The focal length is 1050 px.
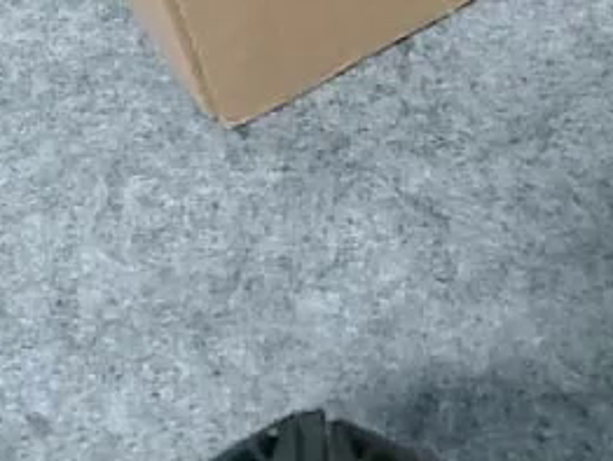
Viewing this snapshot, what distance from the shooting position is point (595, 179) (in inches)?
7.33

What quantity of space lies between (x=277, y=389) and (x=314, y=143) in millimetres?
47

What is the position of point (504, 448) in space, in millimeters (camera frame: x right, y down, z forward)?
(32, 35, 167)

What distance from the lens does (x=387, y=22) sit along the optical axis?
7.96 inches

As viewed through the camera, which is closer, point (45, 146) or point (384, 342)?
point (384, 342)

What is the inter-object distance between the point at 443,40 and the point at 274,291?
0.061 m

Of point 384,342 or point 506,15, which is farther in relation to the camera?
point 506,15

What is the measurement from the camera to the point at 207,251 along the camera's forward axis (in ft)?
0.619

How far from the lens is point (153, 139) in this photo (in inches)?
7.90

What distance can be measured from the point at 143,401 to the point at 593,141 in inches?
3.61

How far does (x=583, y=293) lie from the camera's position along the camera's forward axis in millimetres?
177

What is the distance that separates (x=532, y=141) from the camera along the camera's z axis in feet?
0.627

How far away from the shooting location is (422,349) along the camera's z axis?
0.577ft

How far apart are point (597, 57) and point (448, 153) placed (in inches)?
1.39

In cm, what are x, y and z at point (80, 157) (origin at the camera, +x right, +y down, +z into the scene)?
(-4.2, -1.3, 20.1)

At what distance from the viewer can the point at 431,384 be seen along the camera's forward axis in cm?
17.3

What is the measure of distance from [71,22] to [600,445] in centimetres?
13.1

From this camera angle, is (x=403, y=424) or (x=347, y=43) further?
(x=347, y=43)

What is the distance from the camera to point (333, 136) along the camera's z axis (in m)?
0.196

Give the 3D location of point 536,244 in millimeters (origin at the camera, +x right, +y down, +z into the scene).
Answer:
(40, 2, 182)
